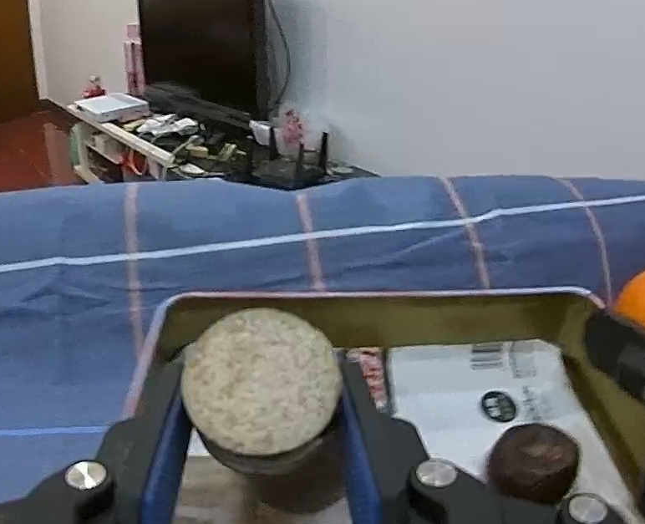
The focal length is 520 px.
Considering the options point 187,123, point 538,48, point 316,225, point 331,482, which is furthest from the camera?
point 187,123

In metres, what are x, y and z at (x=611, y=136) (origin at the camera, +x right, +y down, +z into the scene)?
(0.594, -0.246, 0.901)

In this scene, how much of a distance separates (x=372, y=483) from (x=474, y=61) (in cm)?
116.8

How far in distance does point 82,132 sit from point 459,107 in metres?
1.727

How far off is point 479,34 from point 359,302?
1.037 meters

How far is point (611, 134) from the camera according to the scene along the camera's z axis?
89.8cm

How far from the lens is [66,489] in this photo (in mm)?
67

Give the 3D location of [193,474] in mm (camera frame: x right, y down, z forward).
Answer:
(-49, 84, 184)

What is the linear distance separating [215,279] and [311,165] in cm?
111.4

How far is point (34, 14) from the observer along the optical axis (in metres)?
3.367

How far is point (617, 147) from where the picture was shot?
89.9 centimetres

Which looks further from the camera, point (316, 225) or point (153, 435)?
point (316, 225)

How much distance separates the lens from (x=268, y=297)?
0.214m

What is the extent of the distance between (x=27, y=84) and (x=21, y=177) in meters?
1.619

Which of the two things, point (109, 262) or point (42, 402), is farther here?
point (109, 262)

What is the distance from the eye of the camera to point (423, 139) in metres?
1.261

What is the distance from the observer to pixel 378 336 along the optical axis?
0.769 ft

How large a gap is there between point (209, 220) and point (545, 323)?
0.586ft

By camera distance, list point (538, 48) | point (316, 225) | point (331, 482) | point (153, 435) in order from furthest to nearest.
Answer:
1. point (538, 48)
2. point (316, 225)
3. point (331, 482)
4. point (153, 435)

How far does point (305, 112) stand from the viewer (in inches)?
60.34

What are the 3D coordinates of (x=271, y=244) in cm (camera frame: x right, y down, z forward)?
(-2.5, -0.9, 25.4)

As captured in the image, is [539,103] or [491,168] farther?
[491,168]

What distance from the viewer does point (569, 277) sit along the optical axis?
10.92 inches
